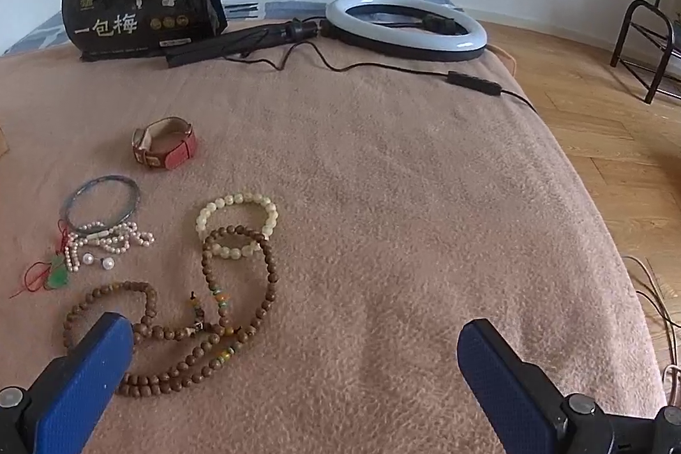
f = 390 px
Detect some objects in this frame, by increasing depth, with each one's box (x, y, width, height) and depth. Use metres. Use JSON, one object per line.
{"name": "brown wooden bead necklace", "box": [63, 225, 215, 173], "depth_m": 0.224}
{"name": "pearl necklace", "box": [64, 222, 90, 51], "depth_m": 0.275}
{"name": "red leather bracelet", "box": [132, 117, 65, 53], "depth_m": 0.340}

